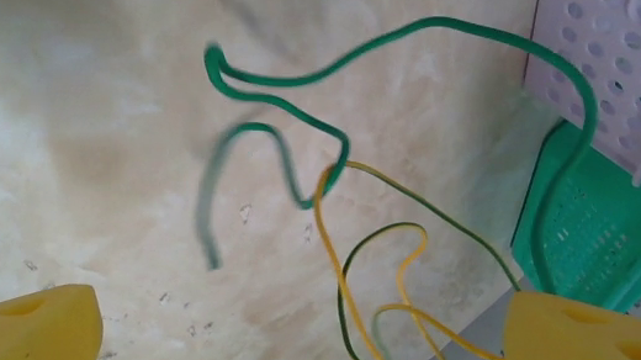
[request] Tell me the sideways distance I'd have to cover to line up with the teal basket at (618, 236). Give it in millimeters. A rough figure will do. Tell me briefly.
[reply] 210 mm right, more or less.
[request] How far forward, along the gripper's axis, is the teal basket from the tips of the jaws, in millimeters? A rough figure will do. Tell me briefly.
[reply] 190 mm from the fingertips.
